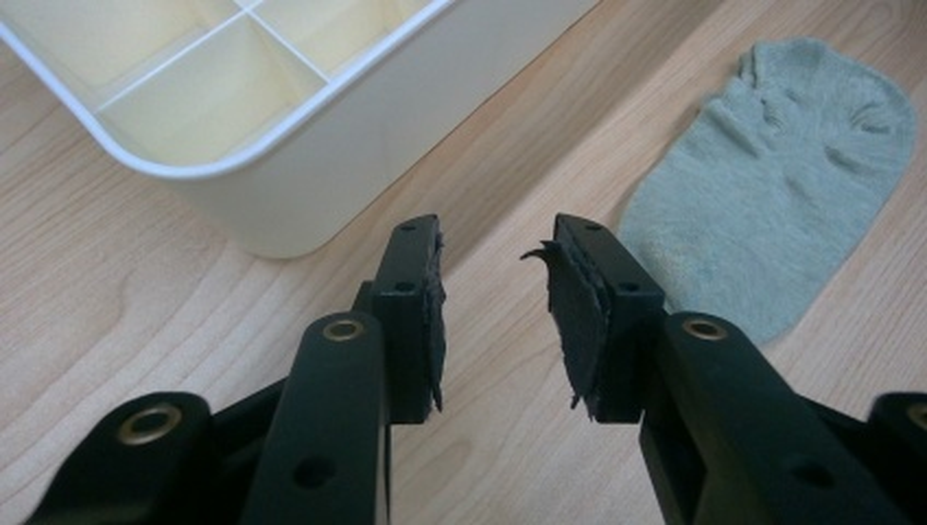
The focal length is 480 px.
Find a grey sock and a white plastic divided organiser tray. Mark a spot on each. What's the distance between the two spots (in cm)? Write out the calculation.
Grey sock: at (761, 197), depth ≈ 19.8 cm
White plastic divided organiser tray: at (274, 103), depth ≈ 19.0 cm
Offset in the image plane ≈ 20.5 cm
Depth offset = 19.8 − 19.0 = 0.8 cm
Straight-line distance = √(offset in the image plane² + depth offset²) = √(20.5² + 0.8²) = 20.5 cm
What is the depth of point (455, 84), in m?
0.17
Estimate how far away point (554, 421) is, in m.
0.17
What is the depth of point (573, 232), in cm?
10.2
